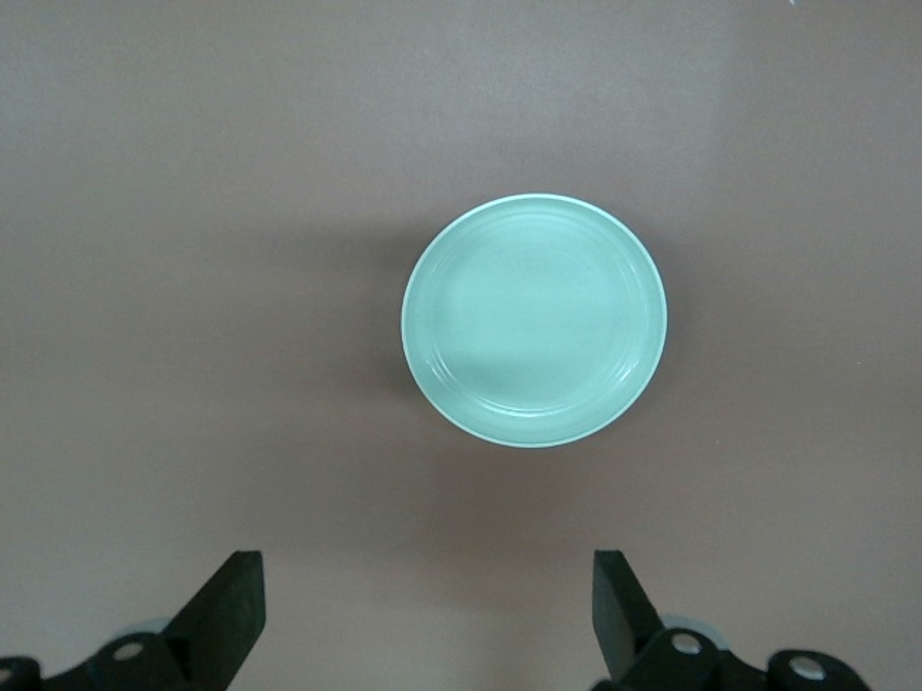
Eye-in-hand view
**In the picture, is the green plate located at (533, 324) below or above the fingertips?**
above

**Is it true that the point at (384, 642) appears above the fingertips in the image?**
no

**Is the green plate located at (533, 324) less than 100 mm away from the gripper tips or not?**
no

